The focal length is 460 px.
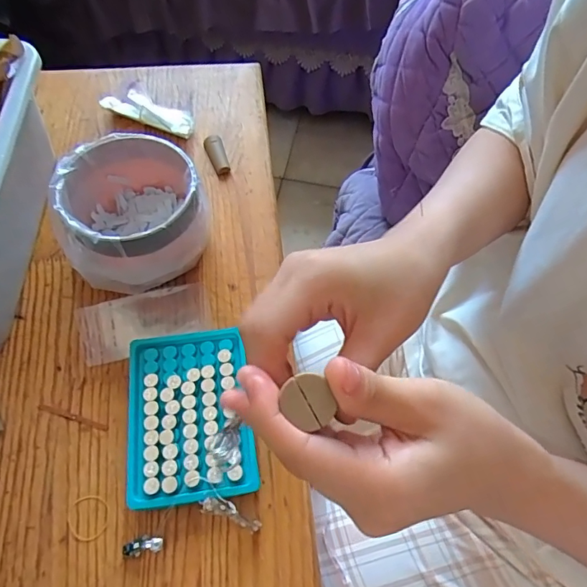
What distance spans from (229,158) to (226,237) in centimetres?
10.8

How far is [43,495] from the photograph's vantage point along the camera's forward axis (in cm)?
34.9

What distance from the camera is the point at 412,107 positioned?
0.436m

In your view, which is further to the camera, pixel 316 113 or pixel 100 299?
pixel 316 113

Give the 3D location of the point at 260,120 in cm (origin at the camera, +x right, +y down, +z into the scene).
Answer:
(-3.9, -20.5, 54.6)

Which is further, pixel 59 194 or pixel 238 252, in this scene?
pixel 238 252

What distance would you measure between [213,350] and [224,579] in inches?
6.64

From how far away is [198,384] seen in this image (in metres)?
0.375

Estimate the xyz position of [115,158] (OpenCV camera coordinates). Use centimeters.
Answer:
(-16.5, -12.5, 42.8)

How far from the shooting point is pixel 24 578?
32.3 cm

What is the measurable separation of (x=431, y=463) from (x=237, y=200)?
1.218ft

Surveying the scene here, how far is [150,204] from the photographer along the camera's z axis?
462mm

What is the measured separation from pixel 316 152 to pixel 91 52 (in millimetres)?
668

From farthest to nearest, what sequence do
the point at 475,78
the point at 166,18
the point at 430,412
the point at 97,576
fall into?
the point at 166,18
the point at 475,78
the point at 97,576
the point at 430,412

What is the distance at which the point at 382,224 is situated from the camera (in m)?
0.610

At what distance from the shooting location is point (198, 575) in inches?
12.92

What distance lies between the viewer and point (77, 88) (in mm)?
573

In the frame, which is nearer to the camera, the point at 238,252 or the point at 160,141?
the point at 160,141

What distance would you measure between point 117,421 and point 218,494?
0.349 ft

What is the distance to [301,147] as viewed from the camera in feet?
4.051

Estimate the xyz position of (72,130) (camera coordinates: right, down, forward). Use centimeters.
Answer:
(-25.8, -19.0, 54.1)

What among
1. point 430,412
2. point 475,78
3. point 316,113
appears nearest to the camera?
point 430,412

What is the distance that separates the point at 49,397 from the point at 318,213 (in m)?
0.861
